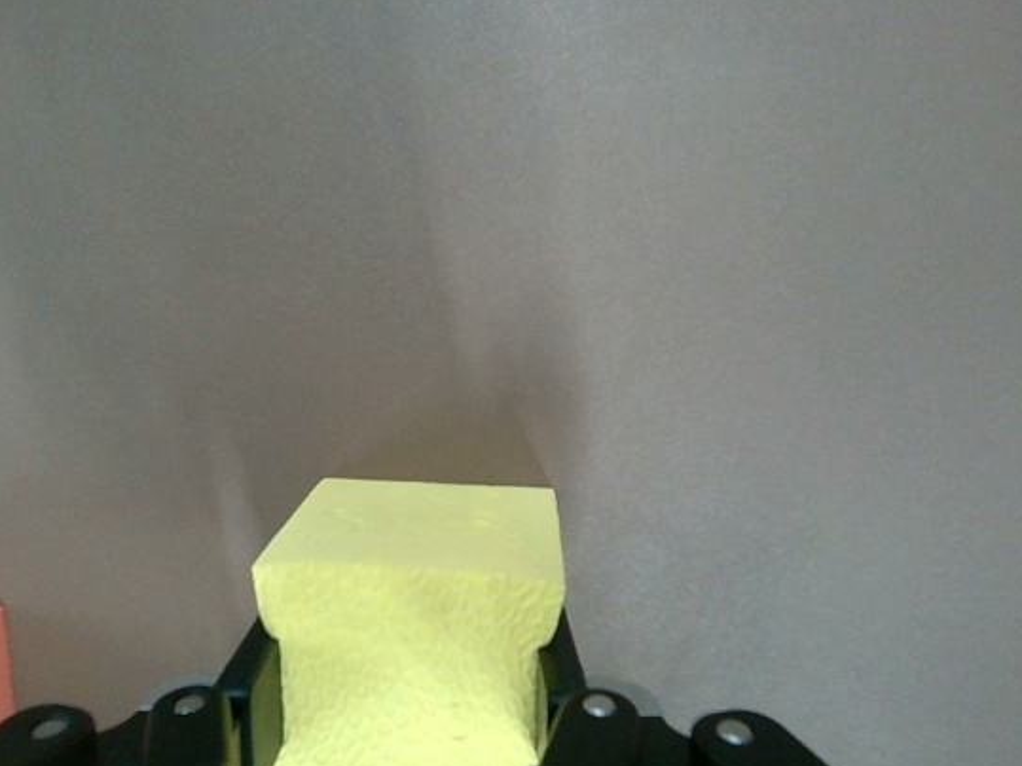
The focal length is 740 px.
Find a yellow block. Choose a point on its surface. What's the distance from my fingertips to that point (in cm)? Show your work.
Where the fingertips would meet: pixel (413, 669), depth: about 16.4 cm
Yellow block: pixel (412, 596), depth: about 13.3 cm
Ahead = object depth - fingertip depth = 13.3 - 16.4 = -3.1 cm
Right of the fingertips: about 0.2 cm
Down from the fingertips: about -2.5 cm
Total distance = sqrt(ahead^2 + right^2 + down^2) = sqrt((-3.1)^2 + 0.2^2 + (-2.5)^2) = 4.0 cm
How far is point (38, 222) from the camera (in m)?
0.190
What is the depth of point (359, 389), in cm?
19.1
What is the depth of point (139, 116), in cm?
18.6
